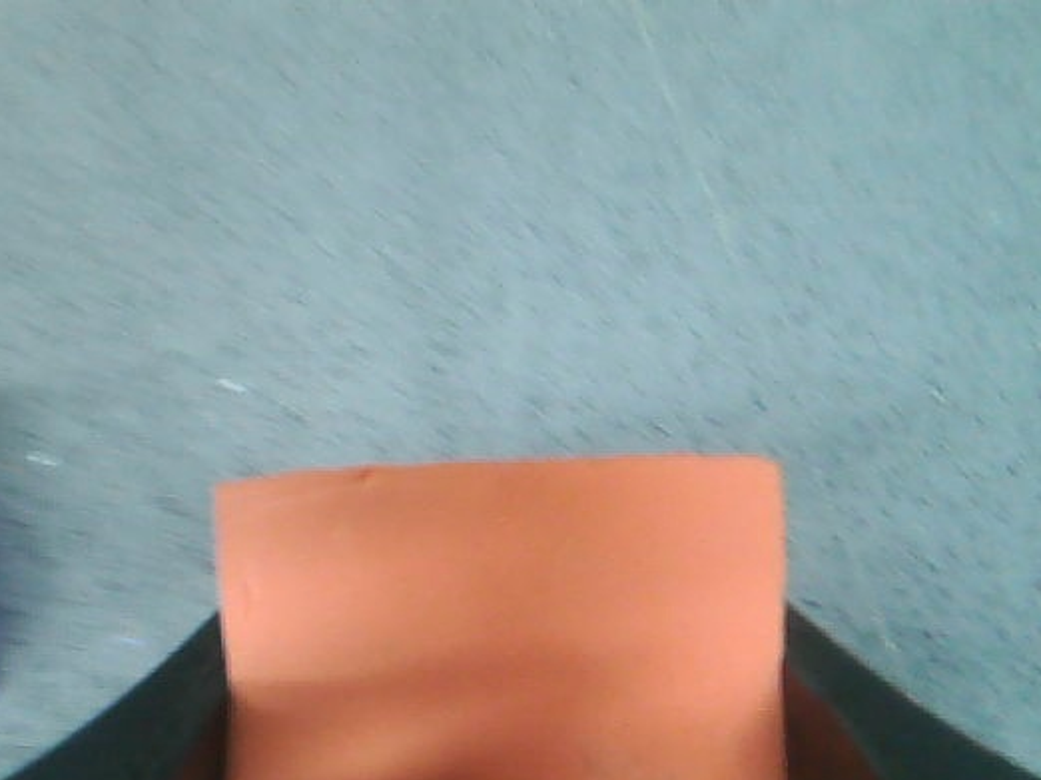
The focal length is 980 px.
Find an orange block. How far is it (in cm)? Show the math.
Location: (505, 669)
Edges: (234, 707), (780, 707)
Size in the image = 780 - 234 = 546 px
Actual size: about 5.2 cm
Distance = focal length * actual size / size in the image = 980 * 5.2 / 546 = 9.3 cm
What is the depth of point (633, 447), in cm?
27.6
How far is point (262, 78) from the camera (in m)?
0.314
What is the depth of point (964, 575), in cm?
26.9
